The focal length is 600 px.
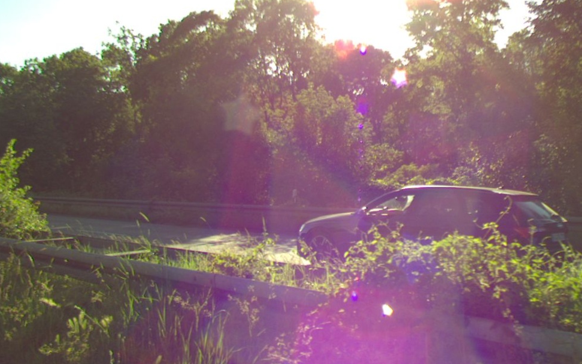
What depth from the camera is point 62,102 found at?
52924mm

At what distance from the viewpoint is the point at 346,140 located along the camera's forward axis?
25627mm

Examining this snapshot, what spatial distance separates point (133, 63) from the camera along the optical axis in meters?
68.2

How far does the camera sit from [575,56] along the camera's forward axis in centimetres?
2689

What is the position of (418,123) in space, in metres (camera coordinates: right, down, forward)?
(16.47, -7.40, 75.73)

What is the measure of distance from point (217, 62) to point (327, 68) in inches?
1233

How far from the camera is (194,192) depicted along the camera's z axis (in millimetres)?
29661

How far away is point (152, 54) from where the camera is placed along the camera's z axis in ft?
214

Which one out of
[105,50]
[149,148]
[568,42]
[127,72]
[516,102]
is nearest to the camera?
[568,42]

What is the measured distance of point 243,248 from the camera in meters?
14.6

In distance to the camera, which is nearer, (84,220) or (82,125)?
(84,220)

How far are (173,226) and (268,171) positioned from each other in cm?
469

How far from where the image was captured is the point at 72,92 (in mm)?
48132

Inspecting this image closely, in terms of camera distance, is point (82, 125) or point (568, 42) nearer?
point (568, 42)

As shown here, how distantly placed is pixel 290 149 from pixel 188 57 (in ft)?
97.8

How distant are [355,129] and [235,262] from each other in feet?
50.7

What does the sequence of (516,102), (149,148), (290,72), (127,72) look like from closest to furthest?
(516,102) → (149,148) → (290,72) → (127,72)

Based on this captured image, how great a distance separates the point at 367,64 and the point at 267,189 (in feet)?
186

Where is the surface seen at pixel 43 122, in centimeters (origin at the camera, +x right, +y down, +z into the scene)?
(-1768, -419, 4506)

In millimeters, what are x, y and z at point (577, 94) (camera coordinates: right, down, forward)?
(13121, -3886, 26091)

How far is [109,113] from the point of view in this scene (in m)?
50.7

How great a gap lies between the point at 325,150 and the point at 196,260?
13.9m

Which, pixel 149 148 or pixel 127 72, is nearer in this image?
pixel 149 148
